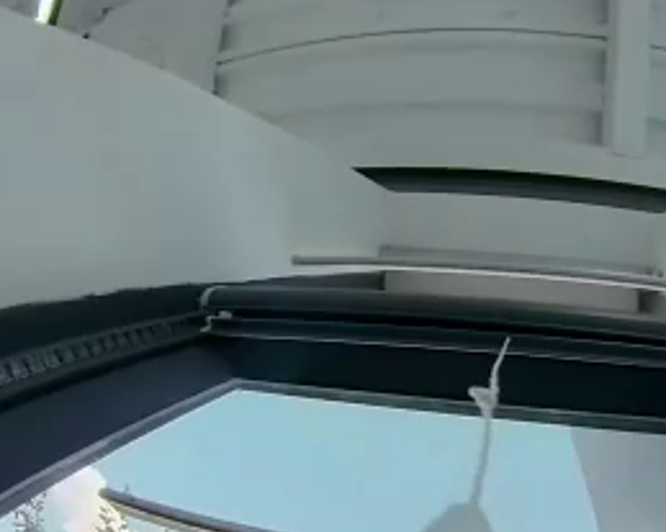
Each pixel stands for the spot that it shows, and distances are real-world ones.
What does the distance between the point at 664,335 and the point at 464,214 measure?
84.5 cm

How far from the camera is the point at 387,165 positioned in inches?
51.12

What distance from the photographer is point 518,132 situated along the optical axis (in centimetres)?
130.9

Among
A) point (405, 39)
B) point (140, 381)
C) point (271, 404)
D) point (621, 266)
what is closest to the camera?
point (140, 381)

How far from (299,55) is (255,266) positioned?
1.388 m

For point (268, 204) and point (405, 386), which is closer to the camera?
point (405, 386)

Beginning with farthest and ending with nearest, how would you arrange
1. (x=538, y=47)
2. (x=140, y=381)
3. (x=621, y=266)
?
(x=538, y=47)
(x=621, y=266)
(x=140, y=381)

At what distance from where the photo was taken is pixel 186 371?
0.441m

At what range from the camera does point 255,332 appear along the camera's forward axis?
446mm

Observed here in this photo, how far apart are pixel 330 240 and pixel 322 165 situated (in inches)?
5.81

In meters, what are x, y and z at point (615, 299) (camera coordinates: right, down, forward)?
(0.745, 0.051, 0.866)

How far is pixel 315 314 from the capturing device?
427 millimetres

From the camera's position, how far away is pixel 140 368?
387mm

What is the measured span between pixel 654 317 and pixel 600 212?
30.70 inches

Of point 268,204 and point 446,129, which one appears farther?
point 446,129

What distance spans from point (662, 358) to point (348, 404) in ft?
1.128

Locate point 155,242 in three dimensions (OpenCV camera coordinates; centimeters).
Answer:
(-20.0, -3.1, 47.3)

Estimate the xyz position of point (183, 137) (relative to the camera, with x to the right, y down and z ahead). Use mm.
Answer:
(-181, -155, 505)

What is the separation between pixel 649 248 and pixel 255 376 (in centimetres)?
102.6

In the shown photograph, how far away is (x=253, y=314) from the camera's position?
18.41 inches

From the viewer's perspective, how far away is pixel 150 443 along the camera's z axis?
14.89 inches

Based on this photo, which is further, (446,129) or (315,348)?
(446,129)

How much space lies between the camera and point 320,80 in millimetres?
1667
